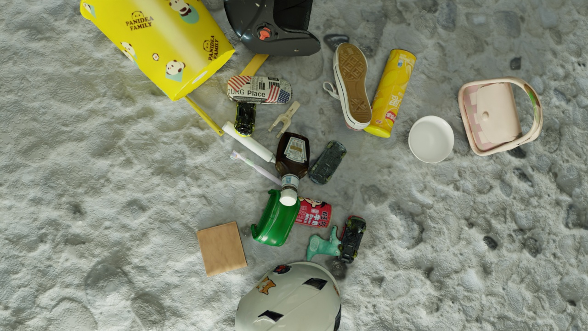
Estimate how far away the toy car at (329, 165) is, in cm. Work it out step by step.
Endpoints: (342, 144), (313, 182)
Real size ≈ 11.9 cm
Size in the image = √((342 - 313)² + (182 - 144)²) = 48 px
Focal length ≈ 420 px
Distance from the camera = focal length · real size / size in the image = 420 · 11.9 / 48 = 104.1 cm
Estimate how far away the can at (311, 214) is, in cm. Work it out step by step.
Endpoints: (299, 210), (331, 216)
Real size ≈ 8.0 cm
Size in the image = √((331 - 299)² + (216 - 210)²) = 33 px
Distance from the camera = focal length · real size / size in the image = 420 · 8.0 / 33 = 101.8 cm
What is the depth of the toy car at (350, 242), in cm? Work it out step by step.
Endpoints: (359, 216), (343, 262)
Real size ≈ 12.1 cm
Size in the image = √((359 - 343)² + (262 - 216)²) = 49 px
Distance from the camera = focal length · real size / size in the image = 420 · 12.1 / 49 = 103.7 cm
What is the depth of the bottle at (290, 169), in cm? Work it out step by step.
Endpoints: (297, 133), (285, 206)
Real size ≈ 17.1 cm
Size in the image = √((297 - 285)² + (206 - 133)²) = 74 px
Distance from the camera = focal length · real size / size in the image = 420 · 17.1 / 74 = 97.1 cm
